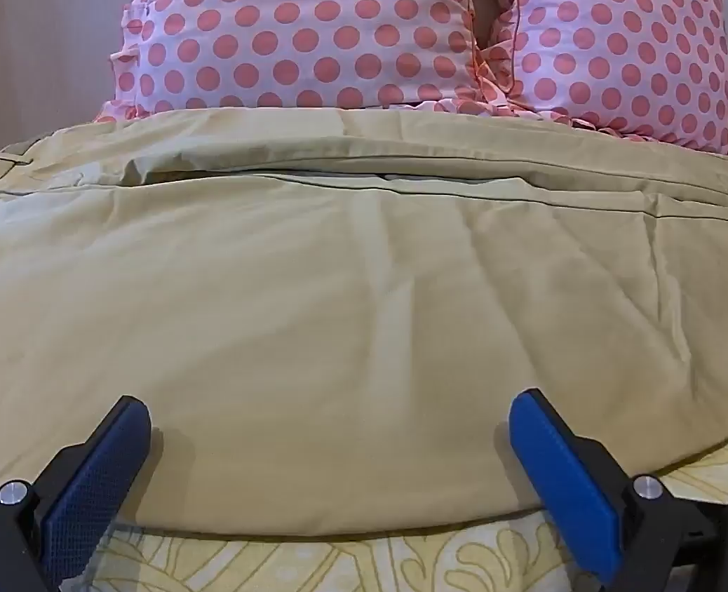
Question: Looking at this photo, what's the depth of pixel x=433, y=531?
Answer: Approx. 0.092 m

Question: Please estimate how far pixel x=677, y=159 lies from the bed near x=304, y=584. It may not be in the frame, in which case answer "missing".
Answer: Approx. 0.453 m

